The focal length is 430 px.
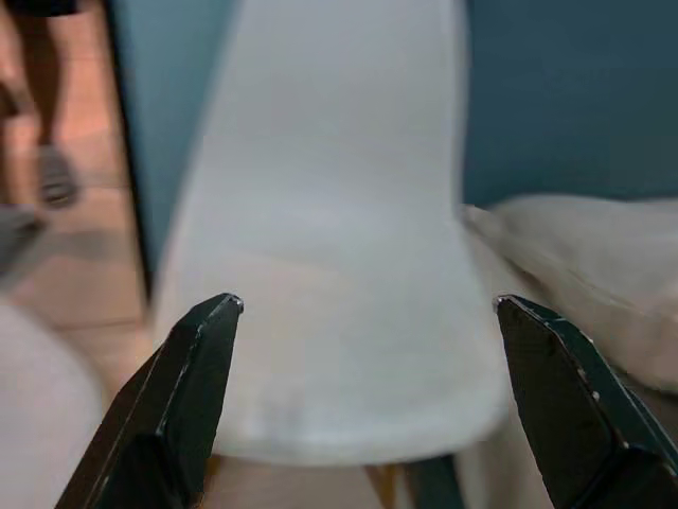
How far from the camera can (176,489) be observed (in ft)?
0.244

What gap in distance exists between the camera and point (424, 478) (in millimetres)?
747

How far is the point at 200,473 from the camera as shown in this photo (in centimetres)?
8.2

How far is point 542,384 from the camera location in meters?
0.087

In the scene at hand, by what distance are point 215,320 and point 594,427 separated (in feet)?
0.245

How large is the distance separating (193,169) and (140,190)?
181 millimetres

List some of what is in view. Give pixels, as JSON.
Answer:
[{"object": "seat", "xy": [339, 319]}]

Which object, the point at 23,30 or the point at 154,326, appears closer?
the point at 154,326

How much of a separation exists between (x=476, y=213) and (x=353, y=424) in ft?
1.633

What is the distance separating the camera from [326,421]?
18.03 inches

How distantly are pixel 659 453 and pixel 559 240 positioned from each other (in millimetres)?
624

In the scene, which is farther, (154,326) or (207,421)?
(154,326)

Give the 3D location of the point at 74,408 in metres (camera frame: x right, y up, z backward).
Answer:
(-0.267, -0.153, -0.427)

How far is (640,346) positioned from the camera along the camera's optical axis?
1.527 feet

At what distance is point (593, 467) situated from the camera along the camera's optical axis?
7.0 centimetres

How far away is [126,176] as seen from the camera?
0.730m

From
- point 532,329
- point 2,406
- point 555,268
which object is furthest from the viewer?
point 555,268

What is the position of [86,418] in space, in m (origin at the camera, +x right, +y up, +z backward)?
(-0.255, -0.162, -0.426)
